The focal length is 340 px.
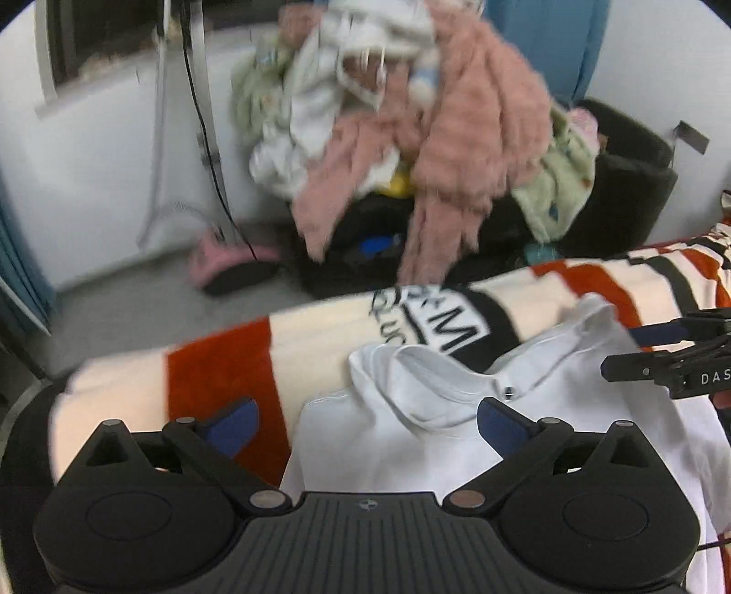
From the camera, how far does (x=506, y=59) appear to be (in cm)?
47.5

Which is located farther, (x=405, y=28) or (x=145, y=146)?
(x=145, y=146)

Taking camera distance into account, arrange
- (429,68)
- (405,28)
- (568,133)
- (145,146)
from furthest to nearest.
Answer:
1. (145,146)
2. (568,133)
3. (429,68)
4. (405,28)

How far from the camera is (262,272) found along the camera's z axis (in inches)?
40.14

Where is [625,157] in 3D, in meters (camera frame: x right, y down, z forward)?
(0.759, -0.484, 0.711)

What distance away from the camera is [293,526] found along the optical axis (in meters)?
0.052

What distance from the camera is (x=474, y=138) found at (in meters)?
0.552

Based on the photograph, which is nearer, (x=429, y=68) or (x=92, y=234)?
(x=429, y=68)

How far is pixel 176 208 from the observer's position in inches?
38.22

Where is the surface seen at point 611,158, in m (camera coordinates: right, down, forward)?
(0.694, -0.466, 0.713)

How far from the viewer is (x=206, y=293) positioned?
1008 millimetres

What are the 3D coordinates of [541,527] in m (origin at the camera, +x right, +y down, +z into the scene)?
(0.031, 0.038, 0.048)

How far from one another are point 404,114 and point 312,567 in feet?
2.395

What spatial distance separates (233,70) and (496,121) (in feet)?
2.336

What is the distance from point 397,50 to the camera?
51.0 cm

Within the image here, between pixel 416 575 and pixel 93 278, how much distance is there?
149.3 cm

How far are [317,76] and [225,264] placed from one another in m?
0.621

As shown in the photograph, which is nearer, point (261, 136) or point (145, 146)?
point (261, 136)

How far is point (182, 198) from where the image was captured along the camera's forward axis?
931 mm

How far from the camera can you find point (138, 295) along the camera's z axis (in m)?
0.991

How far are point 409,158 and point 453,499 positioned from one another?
700 millimetres

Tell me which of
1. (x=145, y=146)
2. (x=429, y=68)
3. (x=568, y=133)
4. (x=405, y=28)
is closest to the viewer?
(x=405, y=28)

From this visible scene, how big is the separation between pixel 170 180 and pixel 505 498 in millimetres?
1137
